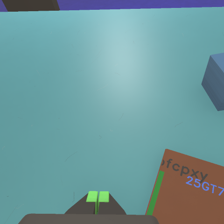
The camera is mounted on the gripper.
Operator: Is the point at column 189, row 162 more distant from the camera than 16 inches? Return JSON.
Robot: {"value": false}
Operator: distance camera the point at column 217, row 30
Measure in inches. Return JSON.
Robot: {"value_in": 13.1}
Operator: Estimate depth: the point at column 79, row 72. Measure in inches. Return JSON.
Robot: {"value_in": 12.1}
Operator: What distance is the point at column 29, row 76 from the camera at? Measure in inches. Return JSON.
Robot: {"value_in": 12.6}
Operator: What's nearer the camera in this picture, the point at column 99, row 131 or the point at column 66, row 66? Return JSON.
Robot: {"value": "point at column 99, row 131"}
Operator: From this vantage point, how far off is the point at column 0, row 30? Measure in inches. Return JSON.
Robot: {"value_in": 18.2}
Operator: For the log: distance between the point at column 189, row 162 and the point at column 217, row 30? Measure in inches. Return JSON.
Robot: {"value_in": 10.8}
Operator: In three-dimensional space, how far apart are the point at column 99, row 131 and the point at column 0, row 30? Measure in inches. Return JSON.
Robot: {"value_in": 16.6}
